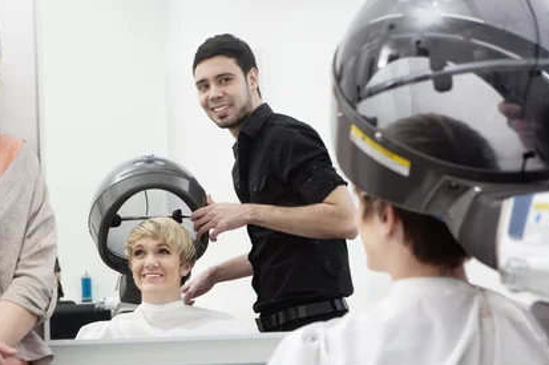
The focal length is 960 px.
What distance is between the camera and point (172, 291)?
2740 mm

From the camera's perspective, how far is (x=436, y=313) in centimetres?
135

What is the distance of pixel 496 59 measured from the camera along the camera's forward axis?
4.29 feet

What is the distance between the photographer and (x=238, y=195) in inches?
109

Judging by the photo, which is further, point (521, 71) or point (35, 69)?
point (35, 69)

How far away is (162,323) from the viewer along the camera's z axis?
107 inches

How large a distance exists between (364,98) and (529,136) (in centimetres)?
23

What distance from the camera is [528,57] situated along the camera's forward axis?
132 centimetres

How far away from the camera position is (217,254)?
2.74 meters

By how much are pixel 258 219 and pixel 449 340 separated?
4.73ft

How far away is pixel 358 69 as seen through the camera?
4.46ft

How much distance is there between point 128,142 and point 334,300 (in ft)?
2.42

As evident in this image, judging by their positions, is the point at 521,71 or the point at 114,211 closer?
the point at 521,71

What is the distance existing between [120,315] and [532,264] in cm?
177

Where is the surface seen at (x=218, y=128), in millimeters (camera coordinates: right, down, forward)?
(-162, -158, 2788)

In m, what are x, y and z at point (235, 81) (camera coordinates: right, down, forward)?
(-0.11, -0.29, 2.81)

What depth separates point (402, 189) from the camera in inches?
51.3

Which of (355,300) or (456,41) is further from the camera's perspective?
(355,300)

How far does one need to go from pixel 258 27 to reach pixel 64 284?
93 cm

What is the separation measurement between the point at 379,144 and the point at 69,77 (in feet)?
5.18

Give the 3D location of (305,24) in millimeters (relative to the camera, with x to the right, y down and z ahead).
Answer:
(90, -466, 2856)
